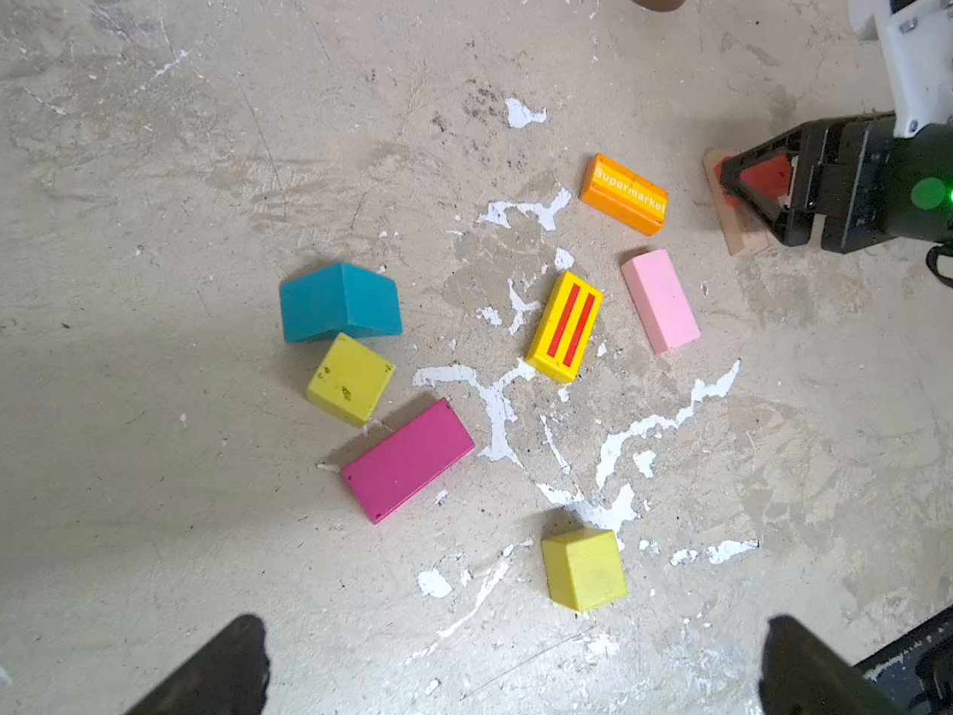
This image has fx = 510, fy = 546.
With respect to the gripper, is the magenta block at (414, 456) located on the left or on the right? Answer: Left
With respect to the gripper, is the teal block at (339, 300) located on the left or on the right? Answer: Left
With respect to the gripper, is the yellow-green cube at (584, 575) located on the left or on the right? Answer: Right
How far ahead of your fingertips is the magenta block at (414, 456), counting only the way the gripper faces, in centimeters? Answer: 14.1 cm
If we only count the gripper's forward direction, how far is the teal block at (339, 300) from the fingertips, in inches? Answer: 6.5 in
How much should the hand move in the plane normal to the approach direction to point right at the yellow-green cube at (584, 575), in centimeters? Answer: 3.7 cm to the right / 11.2 cm down
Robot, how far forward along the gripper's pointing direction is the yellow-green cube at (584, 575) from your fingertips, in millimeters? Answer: 117 mm
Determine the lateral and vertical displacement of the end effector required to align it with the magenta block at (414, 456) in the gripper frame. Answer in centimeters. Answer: 4.6 cm to the left / 6.2 cm down
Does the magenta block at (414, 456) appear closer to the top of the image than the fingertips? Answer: Yes
